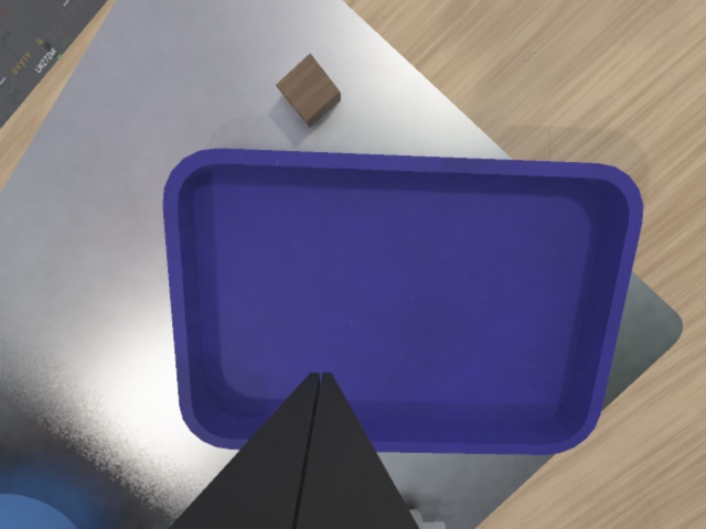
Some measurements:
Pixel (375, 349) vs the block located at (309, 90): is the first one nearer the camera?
No

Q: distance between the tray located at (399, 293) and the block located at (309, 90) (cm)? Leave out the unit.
12.6

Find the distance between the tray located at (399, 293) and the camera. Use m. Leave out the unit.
0.235

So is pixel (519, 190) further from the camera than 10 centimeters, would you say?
Yes

